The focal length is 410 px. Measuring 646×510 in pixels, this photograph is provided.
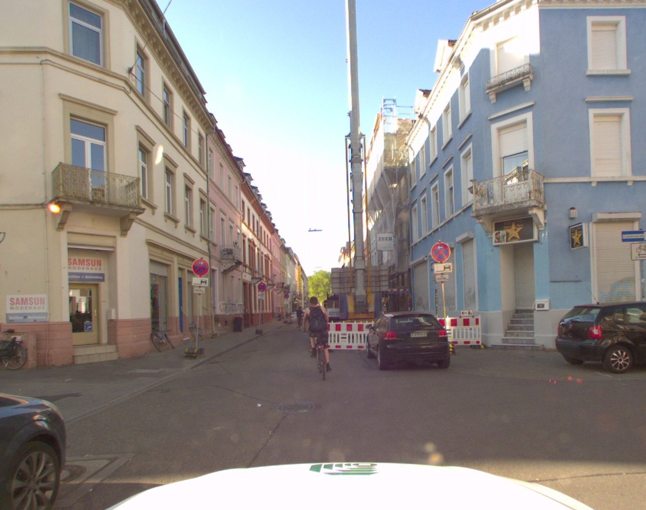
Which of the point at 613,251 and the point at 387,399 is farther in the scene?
the point at 613,251

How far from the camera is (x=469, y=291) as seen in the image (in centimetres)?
1543

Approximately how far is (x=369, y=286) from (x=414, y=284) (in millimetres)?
3413

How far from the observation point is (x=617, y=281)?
1235 centimetres

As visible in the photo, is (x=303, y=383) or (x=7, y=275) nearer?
(x=303, y=383)

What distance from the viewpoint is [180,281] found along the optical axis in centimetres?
1954

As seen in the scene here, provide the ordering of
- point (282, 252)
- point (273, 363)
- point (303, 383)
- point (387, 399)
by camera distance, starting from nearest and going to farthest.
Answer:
point (387, 399) < point (303, 383) < point (273, 363) < point (282, 252)

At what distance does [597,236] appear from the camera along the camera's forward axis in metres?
12.6

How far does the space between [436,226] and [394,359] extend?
1227cm

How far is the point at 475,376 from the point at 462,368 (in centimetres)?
127

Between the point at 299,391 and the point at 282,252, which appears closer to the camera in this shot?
the point at 299,391

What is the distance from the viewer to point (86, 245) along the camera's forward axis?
43.3 ft

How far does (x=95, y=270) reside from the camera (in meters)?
13.9

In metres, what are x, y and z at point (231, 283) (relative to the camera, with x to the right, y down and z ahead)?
(-6.37, 2.01, 29.08)

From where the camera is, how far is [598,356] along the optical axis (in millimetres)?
8056

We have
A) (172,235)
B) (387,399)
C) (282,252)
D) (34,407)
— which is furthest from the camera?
(282,252)

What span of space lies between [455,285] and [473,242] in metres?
2.73

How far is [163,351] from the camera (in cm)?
1522

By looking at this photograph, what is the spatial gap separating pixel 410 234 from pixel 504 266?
1189 centimetres

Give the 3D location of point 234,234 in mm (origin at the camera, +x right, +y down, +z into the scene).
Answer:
(-6510, -1382, 31237)

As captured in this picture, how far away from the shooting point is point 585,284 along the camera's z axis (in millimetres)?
12389

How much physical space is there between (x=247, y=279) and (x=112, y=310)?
2191cm

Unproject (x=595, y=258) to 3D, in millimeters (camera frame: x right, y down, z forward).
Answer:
(8355, 128, 12472)
